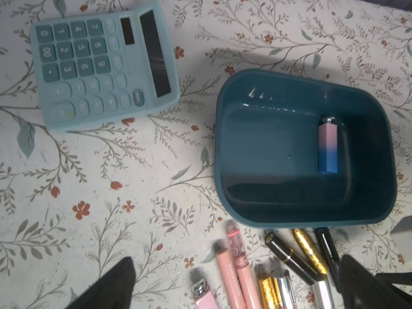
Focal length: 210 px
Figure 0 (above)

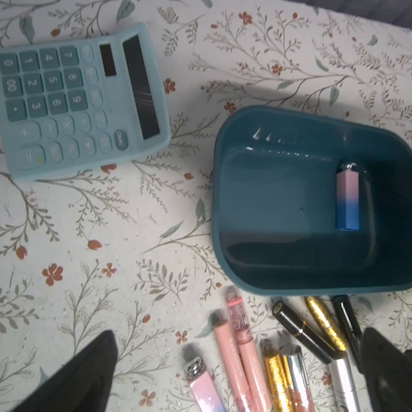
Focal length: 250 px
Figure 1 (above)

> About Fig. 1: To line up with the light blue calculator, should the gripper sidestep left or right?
left
